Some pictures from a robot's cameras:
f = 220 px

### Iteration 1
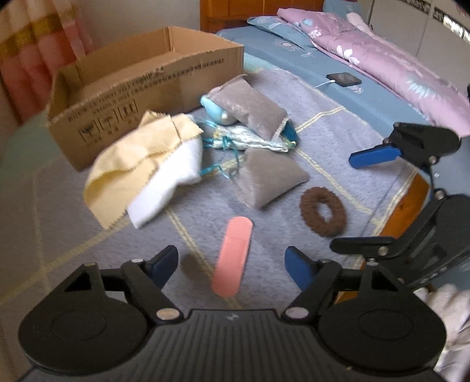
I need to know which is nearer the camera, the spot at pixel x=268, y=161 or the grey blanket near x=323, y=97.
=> the spot at pixel x=268, y=161
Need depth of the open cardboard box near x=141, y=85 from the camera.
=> 198 mm
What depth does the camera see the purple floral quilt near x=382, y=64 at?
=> 624 mm
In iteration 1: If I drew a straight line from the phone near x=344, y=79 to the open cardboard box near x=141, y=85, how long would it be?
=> 718 mm

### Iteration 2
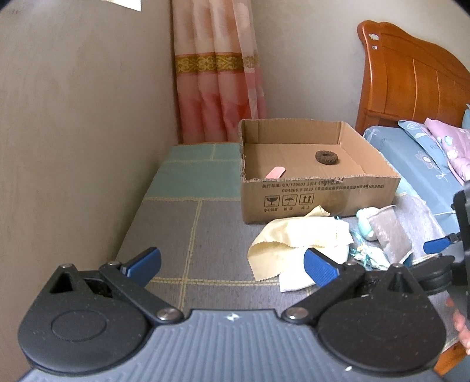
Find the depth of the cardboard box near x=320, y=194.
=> 286 mm
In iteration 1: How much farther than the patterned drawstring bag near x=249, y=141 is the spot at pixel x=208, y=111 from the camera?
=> 40 mm
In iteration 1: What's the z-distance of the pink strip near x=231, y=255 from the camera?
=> 169 mm

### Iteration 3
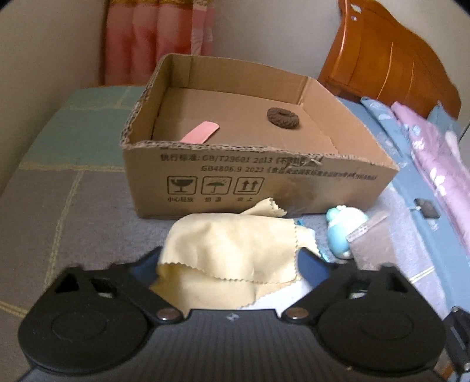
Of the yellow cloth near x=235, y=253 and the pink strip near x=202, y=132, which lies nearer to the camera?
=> the yellow cloth
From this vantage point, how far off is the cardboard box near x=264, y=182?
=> 162 mm
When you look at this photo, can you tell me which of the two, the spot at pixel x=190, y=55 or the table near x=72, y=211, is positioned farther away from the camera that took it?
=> the spot at pixel x=190, y=55
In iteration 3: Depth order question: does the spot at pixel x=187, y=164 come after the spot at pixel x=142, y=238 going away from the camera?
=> nope
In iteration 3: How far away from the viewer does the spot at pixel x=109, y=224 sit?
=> 162 mm
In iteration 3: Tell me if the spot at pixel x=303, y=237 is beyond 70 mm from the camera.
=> yep
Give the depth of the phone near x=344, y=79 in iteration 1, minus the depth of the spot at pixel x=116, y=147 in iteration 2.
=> 318 mm
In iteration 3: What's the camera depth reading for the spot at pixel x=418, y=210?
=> 501 mm
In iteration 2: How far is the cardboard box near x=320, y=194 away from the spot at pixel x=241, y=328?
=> 264 mm
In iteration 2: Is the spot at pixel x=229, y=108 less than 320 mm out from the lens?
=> nope
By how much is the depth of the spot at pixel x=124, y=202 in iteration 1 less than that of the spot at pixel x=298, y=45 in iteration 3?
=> 716 mm
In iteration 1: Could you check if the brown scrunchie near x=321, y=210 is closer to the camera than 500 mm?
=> yep
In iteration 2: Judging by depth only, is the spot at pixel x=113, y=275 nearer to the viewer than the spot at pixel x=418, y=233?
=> yep
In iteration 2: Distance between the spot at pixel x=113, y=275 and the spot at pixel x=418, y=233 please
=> 419 mm
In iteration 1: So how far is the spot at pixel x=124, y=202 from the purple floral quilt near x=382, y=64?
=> 977 mm
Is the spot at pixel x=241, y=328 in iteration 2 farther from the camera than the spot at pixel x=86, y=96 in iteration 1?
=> nope
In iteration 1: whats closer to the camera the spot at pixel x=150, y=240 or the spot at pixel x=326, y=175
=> the spot at pixel x=150, y=240
